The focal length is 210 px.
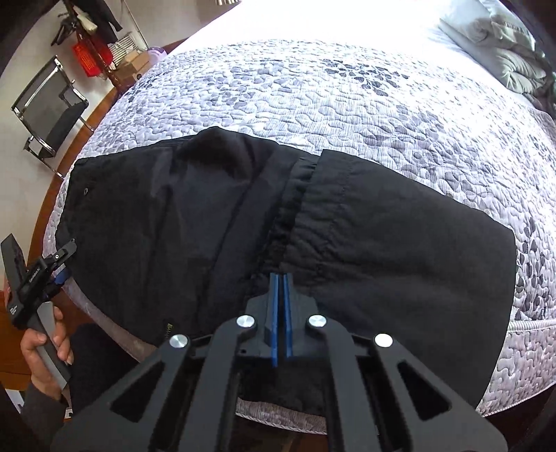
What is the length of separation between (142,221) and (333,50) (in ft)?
1.713

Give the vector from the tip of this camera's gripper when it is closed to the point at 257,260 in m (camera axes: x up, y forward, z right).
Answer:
(0.010, 0.039, -0.017)

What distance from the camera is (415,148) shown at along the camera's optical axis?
0.226 metres

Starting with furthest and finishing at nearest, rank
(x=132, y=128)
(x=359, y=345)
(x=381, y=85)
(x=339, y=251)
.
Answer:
(x=132, y=128) > (x=381, y=85) > (x=339, y=251) > (x=359, y=345)

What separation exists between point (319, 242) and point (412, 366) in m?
0.095

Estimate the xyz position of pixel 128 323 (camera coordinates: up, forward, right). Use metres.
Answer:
(-0.101, 0.167, -0.158)

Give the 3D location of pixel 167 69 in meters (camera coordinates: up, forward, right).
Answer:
(0.469, 0.437, -0.328)

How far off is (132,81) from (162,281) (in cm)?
236.8

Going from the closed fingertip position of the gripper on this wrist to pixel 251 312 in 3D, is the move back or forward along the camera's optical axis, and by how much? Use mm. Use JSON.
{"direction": "back", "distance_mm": 45}

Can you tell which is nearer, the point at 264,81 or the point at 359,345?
the point at 359,345

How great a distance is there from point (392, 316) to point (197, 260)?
157 millimetres

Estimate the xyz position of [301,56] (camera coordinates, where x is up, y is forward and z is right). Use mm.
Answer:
(378, 356, 51)

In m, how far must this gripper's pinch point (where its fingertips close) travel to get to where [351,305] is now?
0.047

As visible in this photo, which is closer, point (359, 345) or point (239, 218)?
point (359, 345)

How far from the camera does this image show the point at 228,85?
1.079 ft

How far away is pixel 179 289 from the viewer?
6.58 inches

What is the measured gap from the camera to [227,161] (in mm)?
200

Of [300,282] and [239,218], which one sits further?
[239,218]

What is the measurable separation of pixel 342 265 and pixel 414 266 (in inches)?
2.03

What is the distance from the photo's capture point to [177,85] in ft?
1.220

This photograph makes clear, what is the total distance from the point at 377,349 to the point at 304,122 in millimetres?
279

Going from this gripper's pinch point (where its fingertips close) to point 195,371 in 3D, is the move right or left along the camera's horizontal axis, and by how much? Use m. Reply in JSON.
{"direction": "left", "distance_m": 0.031}

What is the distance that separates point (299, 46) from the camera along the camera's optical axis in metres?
0.387

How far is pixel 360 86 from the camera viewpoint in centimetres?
28.9

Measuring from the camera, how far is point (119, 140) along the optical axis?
32.8 centimetres

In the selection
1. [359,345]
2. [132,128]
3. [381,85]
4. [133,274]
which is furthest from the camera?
[132,128]

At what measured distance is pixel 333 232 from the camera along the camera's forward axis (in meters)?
0.133
